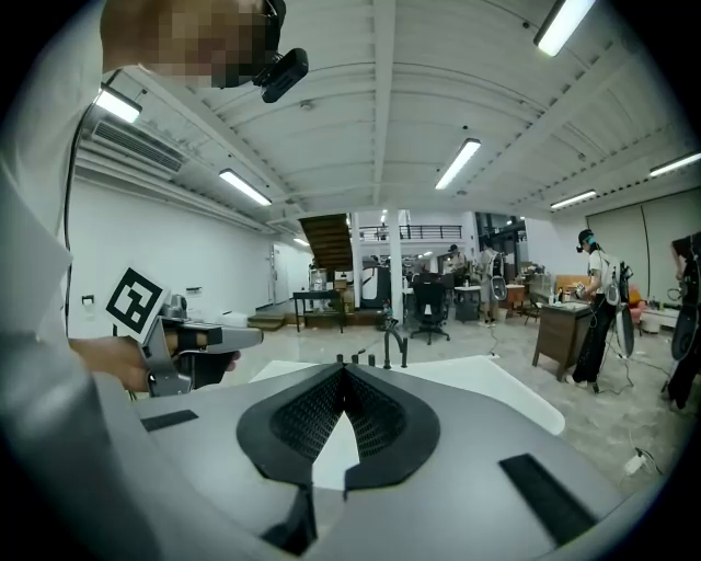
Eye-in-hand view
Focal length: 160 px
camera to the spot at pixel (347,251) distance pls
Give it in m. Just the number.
4.774
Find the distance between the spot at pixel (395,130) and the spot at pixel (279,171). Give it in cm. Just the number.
175.2
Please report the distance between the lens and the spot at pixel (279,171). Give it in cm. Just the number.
218.5
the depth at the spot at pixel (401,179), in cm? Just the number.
259.9
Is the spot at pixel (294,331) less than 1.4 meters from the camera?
no
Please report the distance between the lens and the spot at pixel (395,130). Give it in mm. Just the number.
1516
